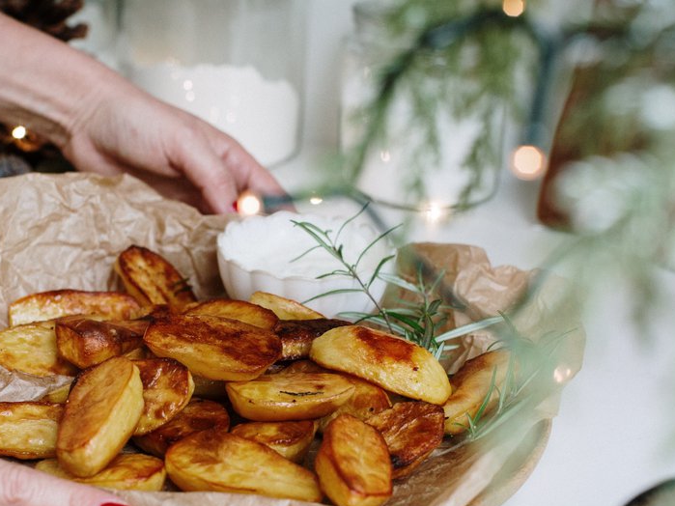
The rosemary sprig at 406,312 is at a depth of 0.61 m.
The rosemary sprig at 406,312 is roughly 0.04 m across.
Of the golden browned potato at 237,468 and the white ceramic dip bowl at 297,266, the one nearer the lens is the golden browned potato.
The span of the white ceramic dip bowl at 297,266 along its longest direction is 0.10 m.
